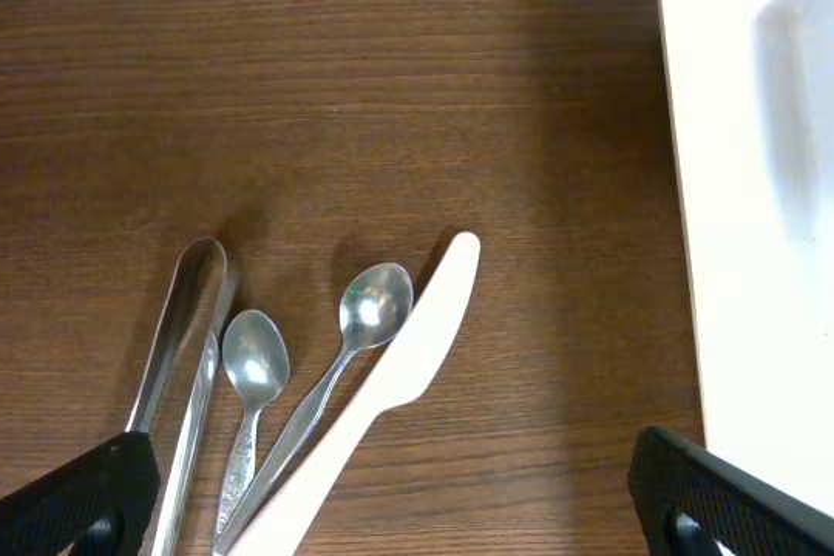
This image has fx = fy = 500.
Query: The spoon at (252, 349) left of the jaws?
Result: yes
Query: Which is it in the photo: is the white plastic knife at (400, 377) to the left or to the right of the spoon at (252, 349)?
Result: right
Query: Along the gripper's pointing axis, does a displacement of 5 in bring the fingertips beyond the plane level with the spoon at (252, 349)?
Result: yes
